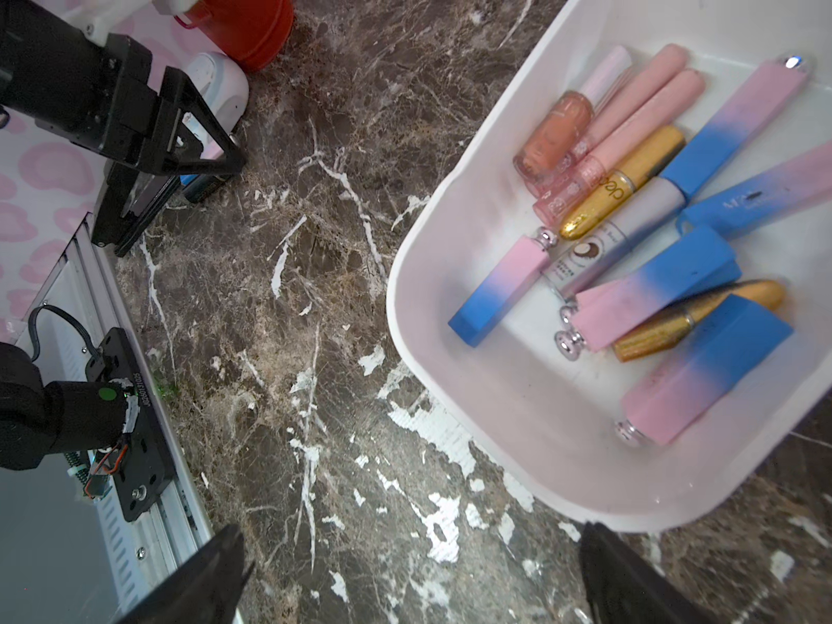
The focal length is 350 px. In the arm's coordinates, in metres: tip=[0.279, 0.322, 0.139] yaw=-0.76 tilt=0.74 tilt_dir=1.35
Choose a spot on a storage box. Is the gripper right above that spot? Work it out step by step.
Storage box: at (537, 406)
Going straight down, the gripper lands at: (505, 434)
Error right in the image: about 0.020 m
Error up in the image: about 0.016 m
Image right, in the arm's axes = (cos(yaw), sin(yaw)) = (cos(-0.76), sin(-0.76)) = (0.725, -0.689)
Image up, in the arm's axes = (-sin(yaw), cos(yaw)) = (0.689, 0.725)
Move = error right * image right + error up * image up = 0.020 * (0.725, -0.689) + 0.016 * (0.689, 0.725) = (0.026, -0.002) m
New position = tip + move = (0.279, 0.322) + (0.026, -0.002) = (0.305, 0.320) m
Distance to move = sqrt(0.026^2 + (-0.002)^2) = 0.026 m
Lined up (within 0.02 m)? 0.026 >= 0.02, so no
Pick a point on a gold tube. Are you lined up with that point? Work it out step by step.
Gold tube: at (670, 326)
Going straight down, the gripper lands at: (505, 434)
Error right in the image: about 0.086 m
Error up in the image: about 0.057 m
Image right, in the arm's axes = (cos(yaw), sin(yaw)) = (cos(-0.76), sin(-0.76)) = (0.725, -0.689)
Image up, in the arm's axes = (-sin(yaw), cos(yaw)) = (0.689, 0.725)
Move = error right * image right + error up * image up = 0.086 * (0.725, -0.689) + 0.057 * (0.689, 0.725) = (0.102, -0.018) m
New position = tip + move = (0.279, 0.322) + (0.102, -0.018) = (0.381, 0.304) m
Distance to move = sqrt(0.102^2 + (-0.018)^2) = 0.104 m
Lined up (within 0.02 m)? 0.104 >= 0.02, so no
